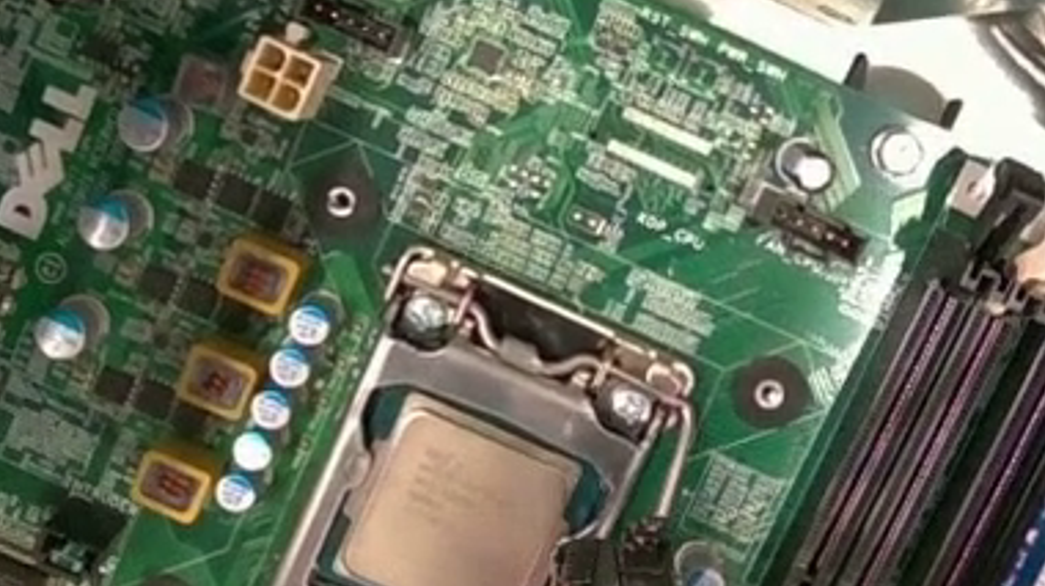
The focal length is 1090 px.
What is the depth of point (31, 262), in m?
0.176
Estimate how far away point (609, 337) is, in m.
0.173
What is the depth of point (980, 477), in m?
0.171
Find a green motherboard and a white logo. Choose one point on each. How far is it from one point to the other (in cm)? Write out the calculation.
Green motherboard: at (499, 105), depth ≈ 17.3 cm
White logo: at (39, 166), depth ≈ 17.5 cm
Offset across the image ≈ 7.5 cm
Depth offset = 17.5 − 17.3 = 0.2 cm
Total distance = √(offset across the image² + depth offset²) = √(7.5² + 0.2²) = 7.5 cm
